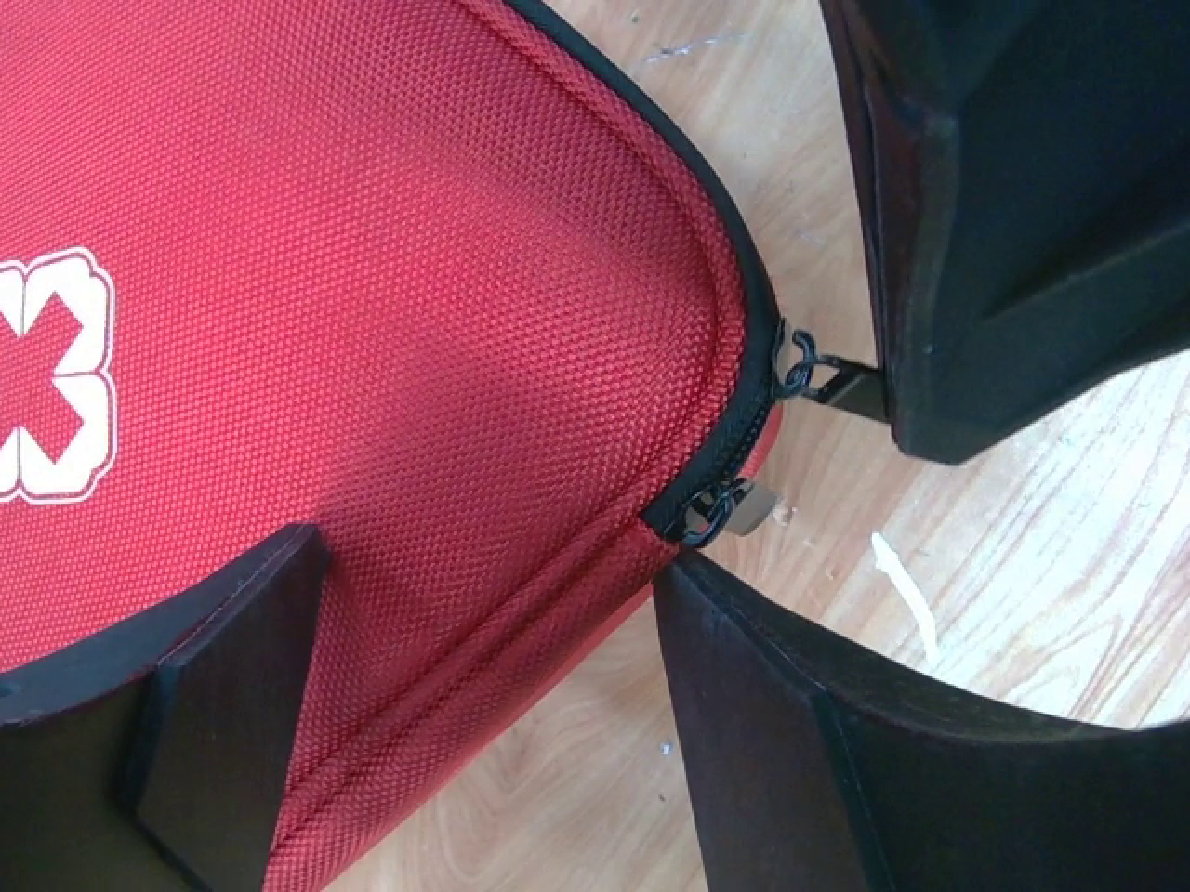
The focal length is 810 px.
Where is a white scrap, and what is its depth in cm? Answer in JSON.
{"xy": [889, 562], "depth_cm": 19.8}
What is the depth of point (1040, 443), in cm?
18.9
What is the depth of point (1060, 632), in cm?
18.5
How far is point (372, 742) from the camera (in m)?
0.142
